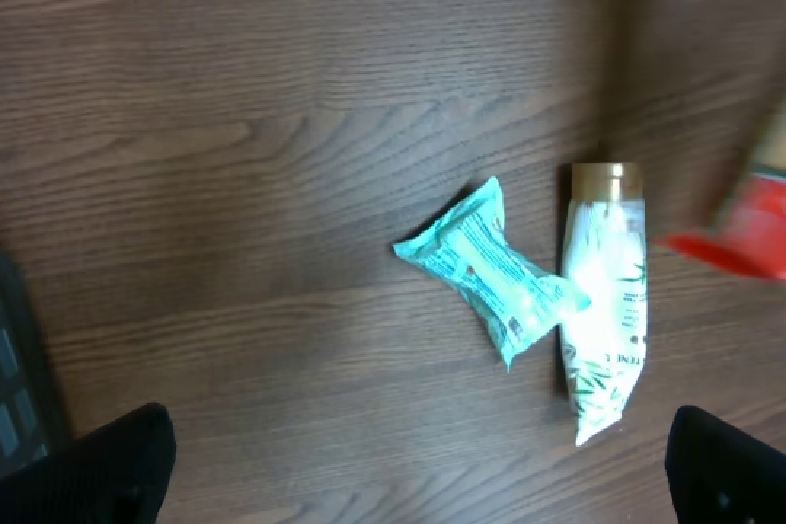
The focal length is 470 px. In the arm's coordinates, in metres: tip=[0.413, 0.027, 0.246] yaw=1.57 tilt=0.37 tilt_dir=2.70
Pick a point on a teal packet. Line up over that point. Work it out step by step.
Teal packet: at (523, 299)
Where the gripper would land: (354, 267)
Offset right in the image: about 0.115 m
Offset up in the image: about -0.019 m
Image right, in the arm's axes = (cos(yaw), sin(yaw)) = (cos(1.57), sin(1.57)) = (0.001, 1.000)
Image up, in the arm's axes = (-sin(yaw), cos(yaw)) = (-1.000, 0.001)
Move = offset right * image right + offset up * image up = 0.115 * (0.001, 1.000) + (-0.019) * (-1.000, 0.001) = (0.019, 0.115) m
Target = tip + move = (0.413, 0.027) + (0.019, 0.115) = (0.432, 0.142) m
Distance to move = sqrt(0.019^2 + 0.115^2) = 0.117 m
Lined up before moving (within 0.02 m)? 0.117 >= 0.02, so no
